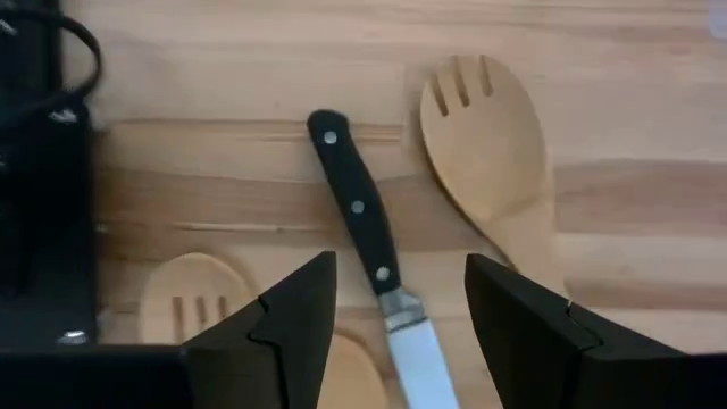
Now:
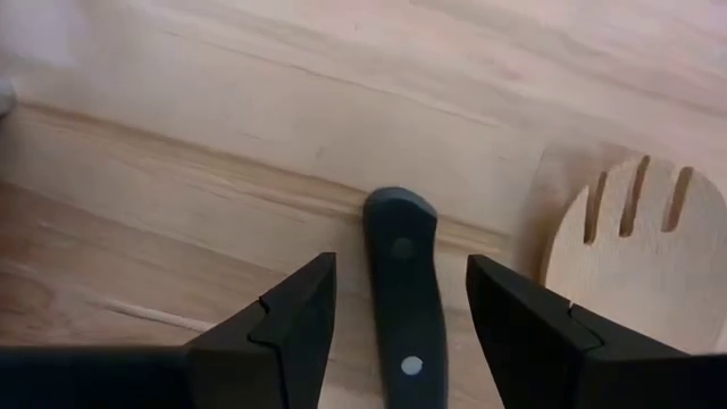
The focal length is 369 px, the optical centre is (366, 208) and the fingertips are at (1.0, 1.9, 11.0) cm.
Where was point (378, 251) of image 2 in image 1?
[321, 147]
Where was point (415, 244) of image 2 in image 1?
[337, 134]
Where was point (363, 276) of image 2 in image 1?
[320, 172]
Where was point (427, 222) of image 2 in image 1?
[342, 121]
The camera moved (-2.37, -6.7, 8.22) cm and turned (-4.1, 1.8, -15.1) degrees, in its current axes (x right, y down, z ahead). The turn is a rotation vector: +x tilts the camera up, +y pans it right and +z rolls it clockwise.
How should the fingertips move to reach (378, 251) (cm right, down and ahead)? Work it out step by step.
Same point in image 1: (321, 147)
Lens distortion: small
With the camera's turn undone = (321, 147) rotated by (4.1, -1.8, 15.1) degrees = (330, 108)
Parallax in y = 108 - 251 = -143 px
Pixels from centre = 108 - 208 = -100 px
Depth = (focal length · move down - pixels from centre · move ahead) / parallax = (369 · (-6.7) - (-100) · 8.22) / (-143) = (-2472.3 - (-822)) / (-143) = -1650.3 / (-143) = 11.5 cm
Right of the camera = (x - centre x) · depth / focal length = (378 - 366) · 11.5 / 369 = 0.4 cm
Down from the camera = (y - centre y) · depth / focal length = (251 - 208) · 11.5 / 369 = 1.3 cm
Offset = (right, down, depth) - fingertips = (0.4, 1.3, 11.5) - (1.0, 1.9, 11.0) = (-0.6, -0.6, 0.5) cm
Would closing now pinch that exact spot? maybe
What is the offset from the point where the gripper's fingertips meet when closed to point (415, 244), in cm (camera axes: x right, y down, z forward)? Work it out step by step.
Same point in image 1: (337, 134)
Lens distortion: small
With the camera's turn undone = (337, 134) rotated by (4.1, -1.8, 15.1) degrees = (349, 100)
Parallax in y = 100 - 244 = -144 px
Pixels from centre = 100 - 208 = -108 px
Depth = (focal length · move down - pixels from centre · move ahead) / parallax = (369 · (-6.7) - (-108) · 8.22) / (-144) = (-2472.3 - (-887.76)) / (-144) = -1584.54 / (-144) = 11.0 cm
Right of the camera = (x - centre x) · depth / focal length = (415 - 366) · 11.0 / 369 = 1.5 cm
Down from the camera = (y - centre y) · depth / focal length = (244 - 208) · 11.0 / 369 = 1.1 cm
Offset = (right, down, depth) - fingertips = (1.5, 1.1, 11.0) - (1.0, 1.9, 11.0) = (0.5, -0.8, 0.0) cm
Would closing now pinch that exact spot? yes
